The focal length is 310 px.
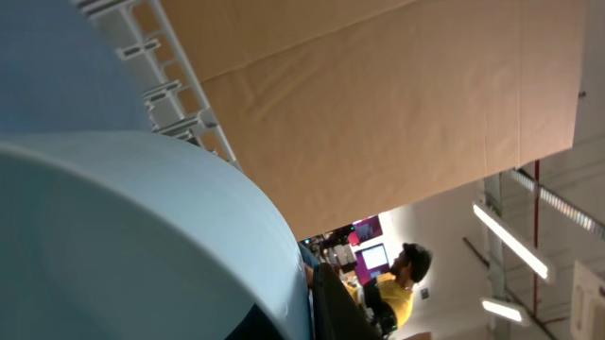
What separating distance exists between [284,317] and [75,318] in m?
0.099

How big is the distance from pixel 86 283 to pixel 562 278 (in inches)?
199.69

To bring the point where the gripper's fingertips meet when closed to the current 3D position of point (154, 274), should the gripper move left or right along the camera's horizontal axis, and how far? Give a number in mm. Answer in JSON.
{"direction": "left", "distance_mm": 57}

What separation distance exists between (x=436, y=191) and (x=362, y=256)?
106.50 inches

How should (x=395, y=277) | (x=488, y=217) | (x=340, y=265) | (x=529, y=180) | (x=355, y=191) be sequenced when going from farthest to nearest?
(x=488, y=217) > (x=529, y=180) > (x=340, y=265) > (x=395, y=277) > (x=355, y=191)

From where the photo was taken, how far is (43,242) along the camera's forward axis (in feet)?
0.359

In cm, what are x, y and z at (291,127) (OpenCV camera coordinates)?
(-2.6, -8.2, 60.1)

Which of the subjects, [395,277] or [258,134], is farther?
[395,277]

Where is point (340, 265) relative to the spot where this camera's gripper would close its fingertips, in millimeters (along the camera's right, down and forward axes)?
(285, 722, 2325)

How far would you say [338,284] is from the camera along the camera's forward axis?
75mm

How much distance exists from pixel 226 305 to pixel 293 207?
1.860ft

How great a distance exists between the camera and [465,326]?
206.72 inches

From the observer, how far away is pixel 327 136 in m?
0.618

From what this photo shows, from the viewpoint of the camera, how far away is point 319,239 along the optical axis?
7.825 ft

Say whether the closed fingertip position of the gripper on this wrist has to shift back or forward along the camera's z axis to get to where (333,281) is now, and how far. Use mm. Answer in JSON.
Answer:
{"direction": "back", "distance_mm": 19}

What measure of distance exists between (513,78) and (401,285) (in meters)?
1.650

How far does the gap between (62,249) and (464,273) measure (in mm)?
5660

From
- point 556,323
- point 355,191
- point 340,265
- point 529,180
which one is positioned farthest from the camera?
point 556,323

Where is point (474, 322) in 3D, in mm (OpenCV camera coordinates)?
(2914, 2626, 5232)

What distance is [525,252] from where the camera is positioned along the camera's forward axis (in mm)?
3210

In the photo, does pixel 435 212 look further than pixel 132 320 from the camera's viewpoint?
Yes

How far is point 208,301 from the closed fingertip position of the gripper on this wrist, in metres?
0.048

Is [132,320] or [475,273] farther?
[475,273]

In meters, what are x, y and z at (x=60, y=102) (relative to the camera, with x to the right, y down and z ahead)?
(-0.138, -0.038, 0.171)

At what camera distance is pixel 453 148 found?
2.174 ft

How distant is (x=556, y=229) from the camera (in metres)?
3.447

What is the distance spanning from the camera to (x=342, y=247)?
7.694 ft
